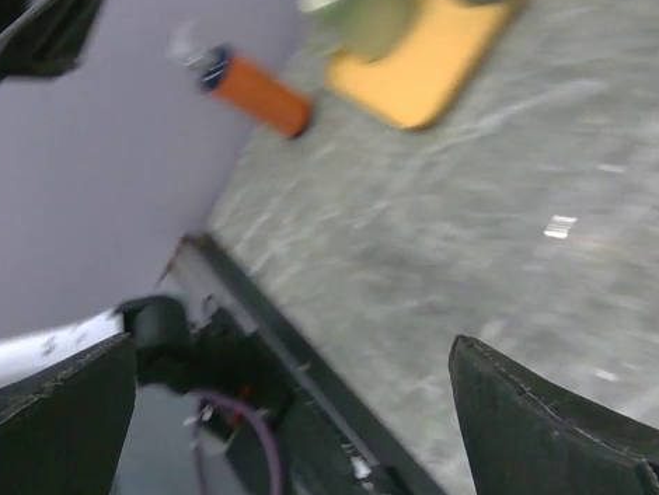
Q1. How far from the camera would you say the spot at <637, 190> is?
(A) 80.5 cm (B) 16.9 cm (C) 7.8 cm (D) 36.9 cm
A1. D

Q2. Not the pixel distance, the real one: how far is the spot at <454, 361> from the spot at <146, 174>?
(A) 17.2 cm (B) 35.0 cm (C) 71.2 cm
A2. C

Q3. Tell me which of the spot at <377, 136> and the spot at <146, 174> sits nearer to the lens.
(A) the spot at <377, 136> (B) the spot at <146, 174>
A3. A

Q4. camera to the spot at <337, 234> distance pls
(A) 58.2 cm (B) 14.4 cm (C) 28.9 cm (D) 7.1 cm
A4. A

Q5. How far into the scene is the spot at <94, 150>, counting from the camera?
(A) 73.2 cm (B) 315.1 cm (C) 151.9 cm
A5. A

